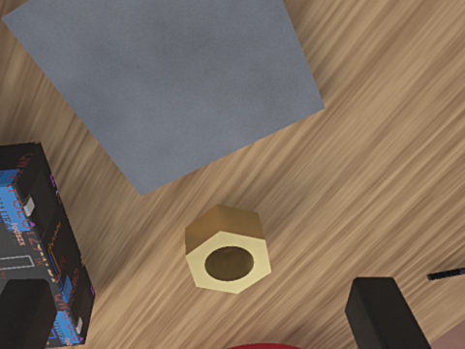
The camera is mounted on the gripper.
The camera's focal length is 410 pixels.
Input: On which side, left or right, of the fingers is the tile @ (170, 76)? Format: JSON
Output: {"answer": "left"}
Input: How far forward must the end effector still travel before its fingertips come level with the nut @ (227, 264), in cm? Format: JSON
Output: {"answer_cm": 7}
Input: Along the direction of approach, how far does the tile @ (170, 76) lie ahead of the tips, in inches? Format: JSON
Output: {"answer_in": 3}
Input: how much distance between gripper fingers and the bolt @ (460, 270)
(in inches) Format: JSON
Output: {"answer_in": 7}
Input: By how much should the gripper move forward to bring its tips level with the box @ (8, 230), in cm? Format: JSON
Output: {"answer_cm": 4}
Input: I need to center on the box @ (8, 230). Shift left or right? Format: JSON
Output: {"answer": "left"}
